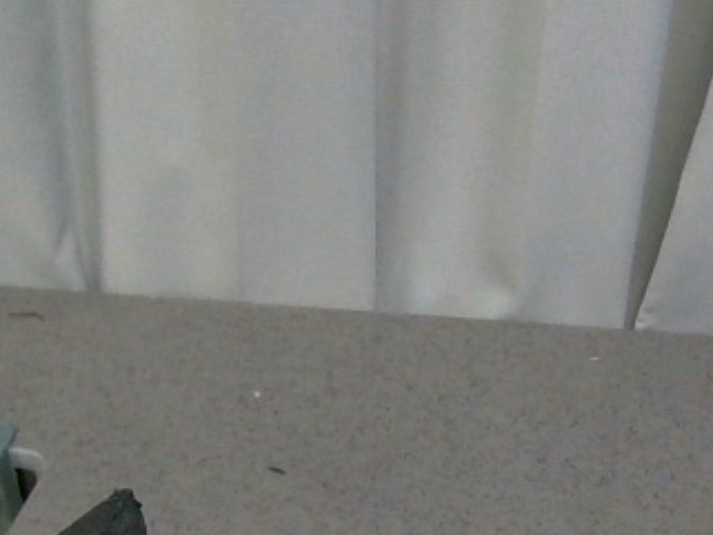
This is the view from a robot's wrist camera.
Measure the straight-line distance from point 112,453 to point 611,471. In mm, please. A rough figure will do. 297
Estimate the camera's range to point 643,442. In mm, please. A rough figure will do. 536
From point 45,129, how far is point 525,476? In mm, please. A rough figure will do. 408
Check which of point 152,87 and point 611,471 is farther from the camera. point 152,87
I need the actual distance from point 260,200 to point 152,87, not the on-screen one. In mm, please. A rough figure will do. 101
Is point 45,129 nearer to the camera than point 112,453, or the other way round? point 112,453
